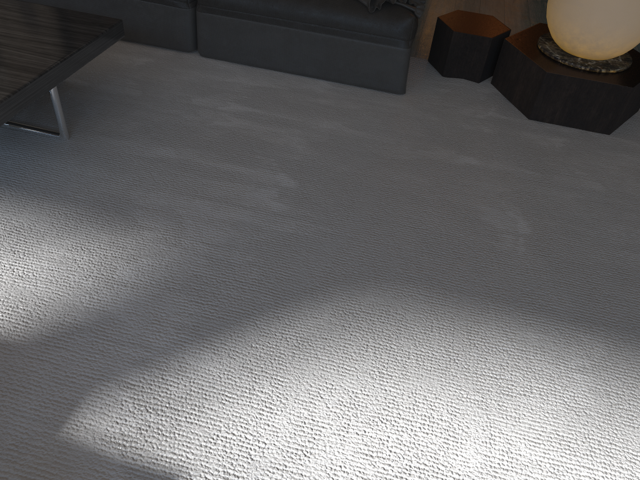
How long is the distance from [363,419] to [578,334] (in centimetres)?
70

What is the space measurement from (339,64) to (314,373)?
1.64 meters

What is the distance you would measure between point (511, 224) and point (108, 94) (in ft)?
5.68

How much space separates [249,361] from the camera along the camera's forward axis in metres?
1.43

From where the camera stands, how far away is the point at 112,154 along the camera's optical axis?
204 centimetres

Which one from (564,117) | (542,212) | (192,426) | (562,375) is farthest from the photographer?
(564,117)

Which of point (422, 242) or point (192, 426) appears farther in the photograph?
point (422, 242)

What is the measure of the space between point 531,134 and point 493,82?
0.46 meters

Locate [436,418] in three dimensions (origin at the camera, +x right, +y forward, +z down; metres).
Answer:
(0.28, 1.35, 0.43)

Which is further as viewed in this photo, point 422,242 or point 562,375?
point 422,242

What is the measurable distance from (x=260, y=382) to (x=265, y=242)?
0.52m

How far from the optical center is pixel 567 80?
2.38 meters

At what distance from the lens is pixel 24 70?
6.00 feet

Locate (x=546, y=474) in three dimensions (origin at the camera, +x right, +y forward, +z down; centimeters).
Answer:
(52, 127, 54)

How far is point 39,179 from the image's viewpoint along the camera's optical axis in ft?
6.23

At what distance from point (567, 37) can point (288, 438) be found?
2.09 metres

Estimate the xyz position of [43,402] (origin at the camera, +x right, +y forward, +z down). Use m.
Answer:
(-0.65, 1.29, 0.38)

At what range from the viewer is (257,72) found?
8.71ft

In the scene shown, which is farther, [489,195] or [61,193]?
[489,195]

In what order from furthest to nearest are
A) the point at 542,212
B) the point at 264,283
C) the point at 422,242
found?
the point at 542,212, the point at 422,242, the point at 264,283

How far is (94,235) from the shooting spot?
1.73 meters

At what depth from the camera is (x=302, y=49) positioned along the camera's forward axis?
2.57 meters

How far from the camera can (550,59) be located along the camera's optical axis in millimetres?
2487
